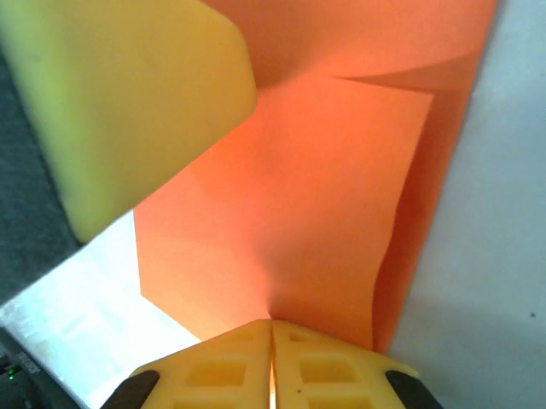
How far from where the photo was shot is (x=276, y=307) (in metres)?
0.089

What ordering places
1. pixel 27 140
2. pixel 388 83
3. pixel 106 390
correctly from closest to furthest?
pixel 27 140 → pixel 388 83 → pixel 106 390

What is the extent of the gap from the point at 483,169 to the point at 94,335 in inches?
7.96

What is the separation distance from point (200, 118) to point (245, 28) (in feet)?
0.106

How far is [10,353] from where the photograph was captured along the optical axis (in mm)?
302

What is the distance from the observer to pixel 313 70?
6.4 cm

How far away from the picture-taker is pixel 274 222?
81 mm

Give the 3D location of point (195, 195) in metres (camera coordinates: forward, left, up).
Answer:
(0.095, 0.022, 0.004)

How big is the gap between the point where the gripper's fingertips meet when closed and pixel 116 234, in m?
0.079

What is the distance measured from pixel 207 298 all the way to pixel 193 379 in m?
0.042

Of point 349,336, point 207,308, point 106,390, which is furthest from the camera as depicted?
point 106,390

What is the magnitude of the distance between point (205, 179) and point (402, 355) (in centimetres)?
6.4

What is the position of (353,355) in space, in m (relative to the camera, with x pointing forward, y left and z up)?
(0.069, -0.017, -0.031)

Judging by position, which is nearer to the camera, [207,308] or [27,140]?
[27,140]

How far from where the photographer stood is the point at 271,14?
0.065 metres

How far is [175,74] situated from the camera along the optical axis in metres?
0.043

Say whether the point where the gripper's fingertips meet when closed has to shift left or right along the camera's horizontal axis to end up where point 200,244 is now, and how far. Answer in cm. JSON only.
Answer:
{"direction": "left", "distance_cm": 2.2}

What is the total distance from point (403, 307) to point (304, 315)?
0.084 ft

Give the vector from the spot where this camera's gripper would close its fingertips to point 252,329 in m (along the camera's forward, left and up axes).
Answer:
(-0.011, 0.006, 0.006)

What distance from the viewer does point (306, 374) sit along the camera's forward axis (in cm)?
7.1

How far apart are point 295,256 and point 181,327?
0.067 meters

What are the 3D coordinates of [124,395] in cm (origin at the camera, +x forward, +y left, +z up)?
(5.6, 2.5, -3.2)

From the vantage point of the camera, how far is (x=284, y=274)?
0.275 ft

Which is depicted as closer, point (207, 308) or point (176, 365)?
point (176, 365)

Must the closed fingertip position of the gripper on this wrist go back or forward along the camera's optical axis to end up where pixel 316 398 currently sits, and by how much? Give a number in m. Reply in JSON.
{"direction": "back", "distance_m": 0.036}

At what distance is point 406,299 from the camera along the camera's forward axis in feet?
0.218

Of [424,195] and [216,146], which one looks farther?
[216,146]
